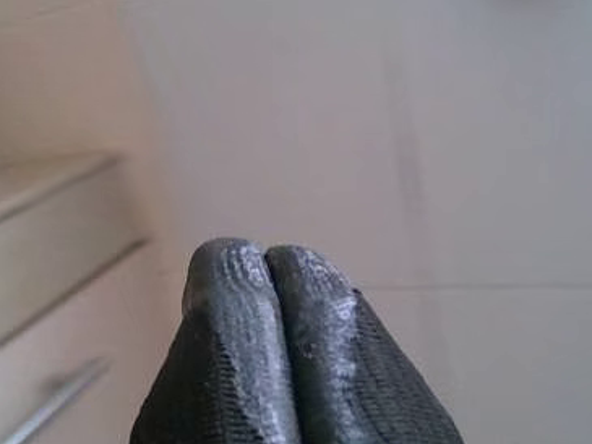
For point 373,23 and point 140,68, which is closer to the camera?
point 373,23

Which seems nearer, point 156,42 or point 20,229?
point 20,229

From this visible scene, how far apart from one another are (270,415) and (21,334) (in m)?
0.396

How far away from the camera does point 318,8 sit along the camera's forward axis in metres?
0.437

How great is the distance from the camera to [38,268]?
425mm

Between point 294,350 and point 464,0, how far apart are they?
38.0 cm

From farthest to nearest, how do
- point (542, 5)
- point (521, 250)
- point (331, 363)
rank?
point (521, 250), point (542, 5), point (331, 363)

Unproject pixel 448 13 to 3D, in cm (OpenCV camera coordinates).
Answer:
(9.2, -12.8, 41.0)

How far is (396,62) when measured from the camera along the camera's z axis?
43.3 cm

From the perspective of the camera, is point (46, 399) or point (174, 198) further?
point (174, 198)

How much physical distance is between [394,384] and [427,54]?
1.264 ft

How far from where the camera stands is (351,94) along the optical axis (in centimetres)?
45.1

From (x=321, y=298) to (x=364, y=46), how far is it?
15.12 inches

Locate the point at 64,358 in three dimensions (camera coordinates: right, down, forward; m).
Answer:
(-0.161, 0.095, 0.447)

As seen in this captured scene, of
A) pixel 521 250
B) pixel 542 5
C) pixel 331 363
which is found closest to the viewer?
pixel 331 363

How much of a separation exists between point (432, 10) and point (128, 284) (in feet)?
0.992

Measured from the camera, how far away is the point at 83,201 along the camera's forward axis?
1.548ft

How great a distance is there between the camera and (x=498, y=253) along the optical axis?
0.461 metres

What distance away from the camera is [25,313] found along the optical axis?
41.4 cm

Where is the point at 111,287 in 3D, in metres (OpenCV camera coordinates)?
(-0.142, 0.051, 0.497)

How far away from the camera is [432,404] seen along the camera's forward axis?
67mm

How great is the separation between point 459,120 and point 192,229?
22.4 centimetres

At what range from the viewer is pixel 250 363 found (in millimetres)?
64
